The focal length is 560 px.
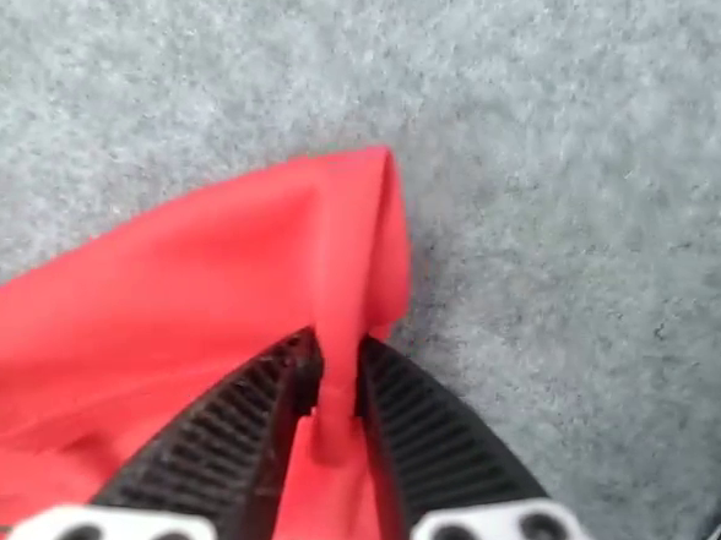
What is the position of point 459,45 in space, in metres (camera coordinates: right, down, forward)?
(0.023, -0.053, 0.133)

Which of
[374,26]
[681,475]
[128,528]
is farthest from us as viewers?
[681,475]

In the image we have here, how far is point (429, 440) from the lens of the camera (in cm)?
9.7

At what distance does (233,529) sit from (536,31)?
122mm

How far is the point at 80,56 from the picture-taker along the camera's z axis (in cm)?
13.5

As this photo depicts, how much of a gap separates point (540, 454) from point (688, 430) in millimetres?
42

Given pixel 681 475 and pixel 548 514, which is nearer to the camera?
pixel 548 514

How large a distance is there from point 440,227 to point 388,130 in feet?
0.09

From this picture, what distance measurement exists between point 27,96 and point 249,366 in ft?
0.29

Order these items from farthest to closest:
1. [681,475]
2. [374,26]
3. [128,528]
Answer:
[681,475] > [374,26] > [128,528]

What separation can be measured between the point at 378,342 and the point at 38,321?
83 mm

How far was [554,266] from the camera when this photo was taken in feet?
0.48

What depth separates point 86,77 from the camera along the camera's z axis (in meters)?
0.14

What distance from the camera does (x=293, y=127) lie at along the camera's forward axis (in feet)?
0.45

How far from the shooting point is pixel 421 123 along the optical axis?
0.14 meters

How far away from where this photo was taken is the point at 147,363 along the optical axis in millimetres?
144

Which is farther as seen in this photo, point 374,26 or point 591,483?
point 591,483

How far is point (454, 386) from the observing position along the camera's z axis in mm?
156

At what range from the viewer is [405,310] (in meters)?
0.14

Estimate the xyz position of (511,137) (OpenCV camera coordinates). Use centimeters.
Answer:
(3.7, -3.3, 13.8)

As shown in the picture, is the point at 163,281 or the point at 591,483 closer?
the point at 163,281

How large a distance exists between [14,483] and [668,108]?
0.644 feet

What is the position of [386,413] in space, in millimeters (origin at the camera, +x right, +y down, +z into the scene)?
(5, 27, 106)
